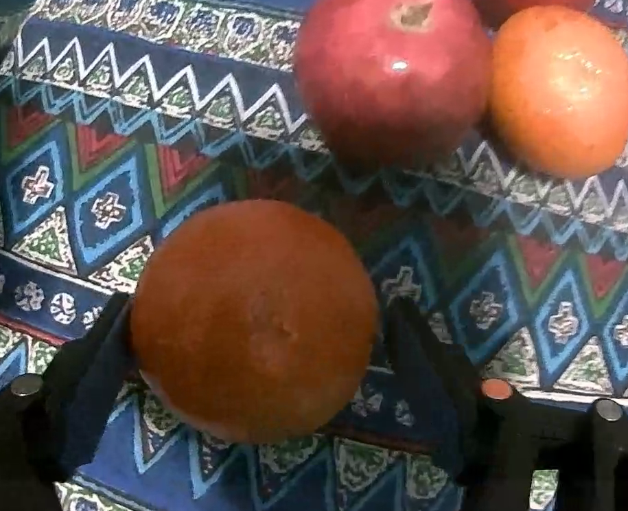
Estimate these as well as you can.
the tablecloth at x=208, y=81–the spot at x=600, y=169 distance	152 mm
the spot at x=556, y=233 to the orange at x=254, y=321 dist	129 mm
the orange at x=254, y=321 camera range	90 mm
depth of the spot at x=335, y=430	138 mm
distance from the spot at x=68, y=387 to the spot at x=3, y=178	109 mm
